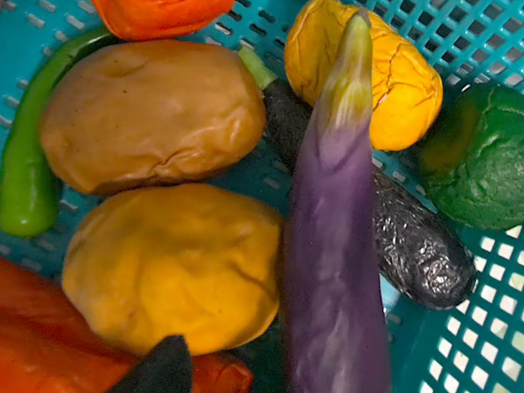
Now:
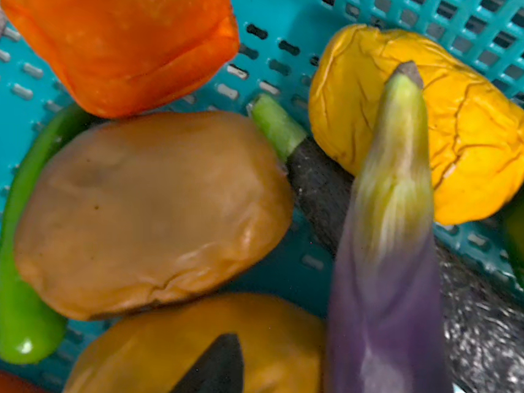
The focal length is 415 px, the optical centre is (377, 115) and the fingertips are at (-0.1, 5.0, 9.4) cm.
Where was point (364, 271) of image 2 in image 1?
[324, 138]
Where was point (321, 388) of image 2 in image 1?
[280, 246]
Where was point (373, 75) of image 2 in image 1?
[335, 28]
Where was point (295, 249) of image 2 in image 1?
[258, 170]
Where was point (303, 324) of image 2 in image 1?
[267, 209]
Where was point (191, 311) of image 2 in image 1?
[182, 186]
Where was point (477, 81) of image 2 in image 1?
[406, 42]
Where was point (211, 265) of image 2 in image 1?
[204, 149]
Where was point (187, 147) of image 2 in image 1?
[196, 59]
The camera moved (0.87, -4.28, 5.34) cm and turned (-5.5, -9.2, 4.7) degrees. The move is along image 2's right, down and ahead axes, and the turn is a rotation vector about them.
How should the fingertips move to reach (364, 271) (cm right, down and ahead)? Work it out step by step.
In image 1: (324, 138)
Lens distortion: small
With the camera's turn undone = (324, 138) rotated by (5.5, 9.2, -4.7) degrees = (391, 100)
Shift in y = 100 - 271 = -171 px
Pixels from centre = 100 - 115 = -15 px
Depth = (focal length · move down - pixels from centre · move ahead) / shift = (415 · (-4.28) - (-15) · 5.34) / (-171) = (-1776.2 - (-80.1)) / (-171) = -1696.1 / (-171) = 9.9 cm
Right of the camera ≈ -0.3 cm
Down from the camera ≈ 3.5 cm
Offset = (right, down, depth) - fingertips = (-0.3, 3.5, 9.9) - (-0.1, 5.0, 9.4) = (-0.2, -1.5, 0.5) cm
Is that point where the fingertips would close? maybe
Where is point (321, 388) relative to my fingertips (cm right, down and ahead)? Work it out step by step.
In image 1: (280, 246)
Lens distortion: small
With the camera's turn undone = (280, 246) rotated by (5.5, 9.2, -4.7) degrees = (359, 205)
Shift in y = 205 - 388 = -183 px
Pixels from centre = 205 - 115 = 90 px
Depth = (focal length · move down - pixels from centre · move ahead) / shift = (415 · (-4.28) - 90 · 5.34) / (-183) = (-1776.2 - 480.6) / (-183) = -2256.8 / (-183) = 12.3 cm
Right of the camera ≈ -1.7 cm
Down from the camera ≈ 7.6 cm
Offset = (right, down, depth) - fingertips = (-1.7, 7.6, 12.3) - (-0.1, 5.0, 9.4) = (-1.6, 2.6, 2.9) cm
Is that point where the fingertips would close? no
